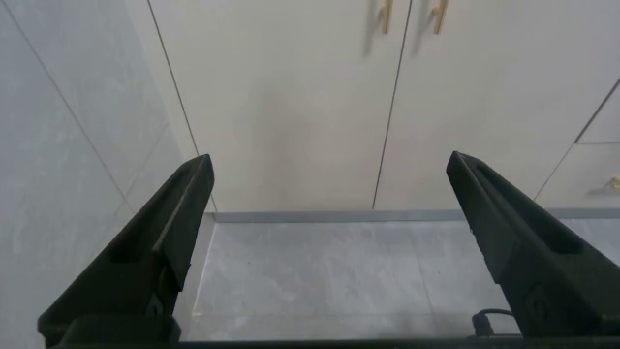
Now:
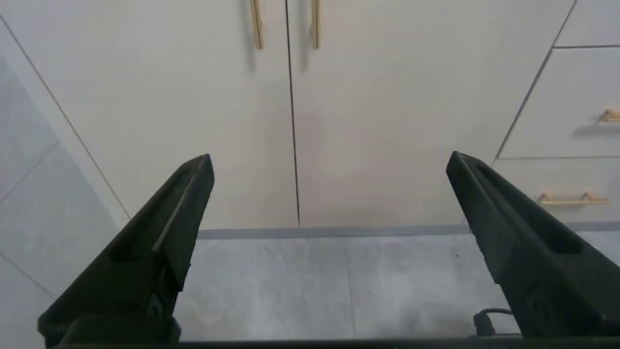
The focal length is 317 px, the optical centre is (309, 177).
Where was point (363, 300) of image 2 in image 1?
[433, 279]
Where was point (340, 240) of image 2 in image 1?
[402, 225]
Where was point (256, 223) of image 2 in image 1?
[333, 207]
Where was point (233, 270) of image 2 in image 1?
[306, 253]
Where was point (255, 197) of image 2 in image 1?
[339, 181]
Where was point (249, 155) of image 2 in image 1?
[345, 140]
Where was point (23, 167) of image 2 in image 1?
[151, 147]
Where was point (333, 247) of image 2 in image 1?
[397, 232]
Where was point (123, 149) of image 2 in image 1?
[228, 134]
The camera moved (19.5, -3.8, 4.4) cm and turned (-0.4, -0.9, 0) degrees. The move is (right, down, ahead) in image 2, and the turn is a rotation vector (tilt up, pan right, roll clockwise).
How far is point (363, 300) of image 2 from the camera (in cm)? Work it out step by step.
Match in image 1: (433, 279)
Lens distortion: small
Corrected for the turn = (433, 279) rotated by (0.4, 0.9, 0) degrees = (438, 277)
Disparity in x = 438 - 363 = 75 px
Pixels from centre = 438 - 309 = 129 px
Depth = (focal length × move right - pixels from centre × move ahead) / disparity = (317 × 19.5 - 129 × 4.4) / 75 = (6181.5 - 567.6) / 75 = 5613.9 / 75 = 74.9 cm
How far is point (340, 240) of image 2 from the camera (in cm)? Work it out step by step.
Match in image 1: (402, 225)
Lens distortion: small
Corrected for the turn = (402, 225) rotated by (0.4, 0.9, 0) degrees = (407, 223)
Disparity in x = 407 - 340 = 67 px
Pixels from centre = 407 - 309 = 98 px
Depth = (focal length × move right - pixels from centre × move ahead) / disparity = (317 × 19.5 - 98 × 4.4) / 67 = (6181.5 - 431.2) / 67 = 5750.3 / 67 = 85.8 cm
